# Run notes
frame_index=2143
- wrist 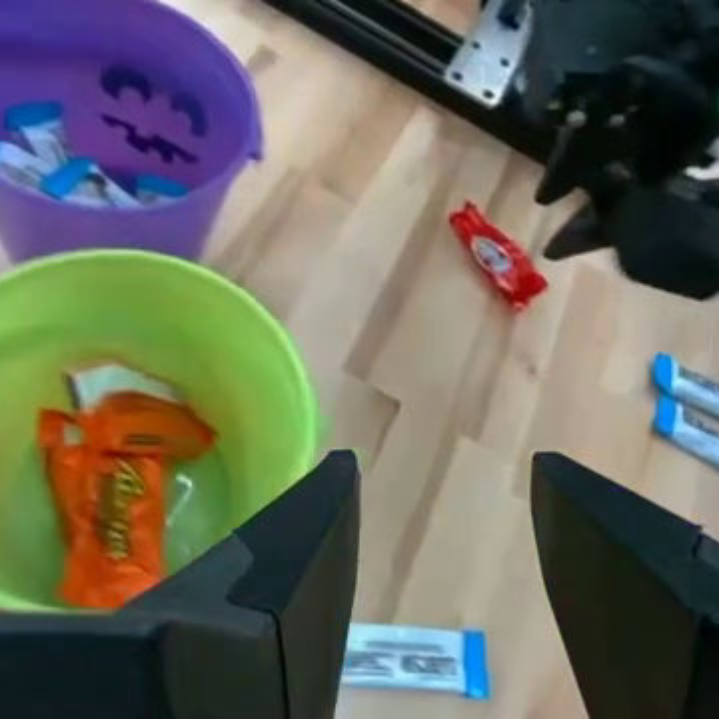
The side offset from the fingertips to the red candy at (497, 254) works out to 0.068 m right.
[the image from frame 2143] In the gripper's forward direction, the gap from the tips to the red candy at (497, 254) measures 0.377 m.
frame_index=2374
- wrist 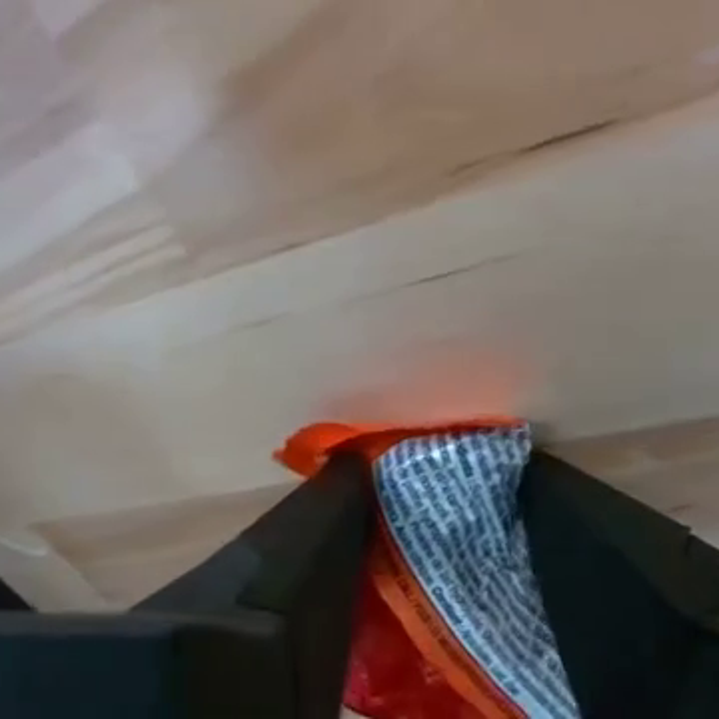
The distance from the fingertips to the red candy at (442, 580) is 0.017 m.
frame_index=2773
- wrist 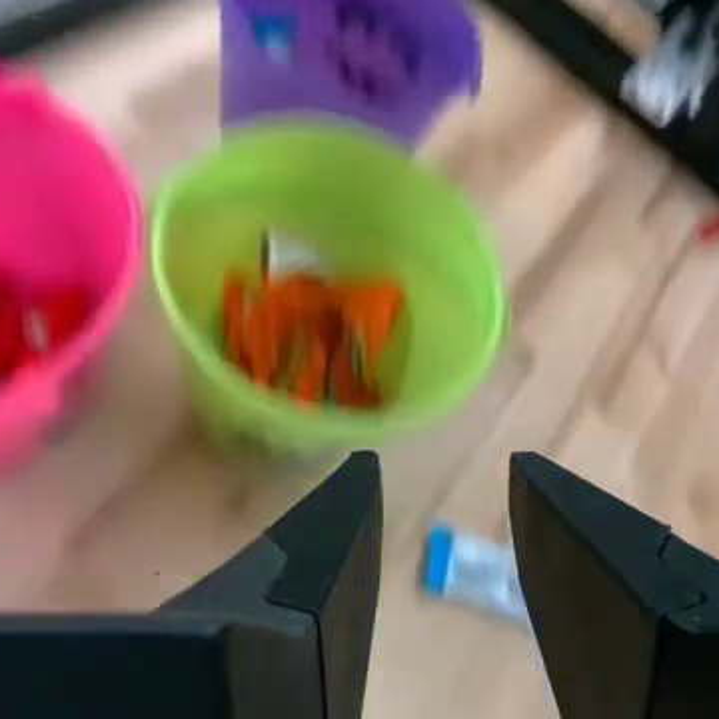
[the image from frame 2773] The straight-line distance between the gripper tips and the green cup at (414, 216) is 0.228 m.
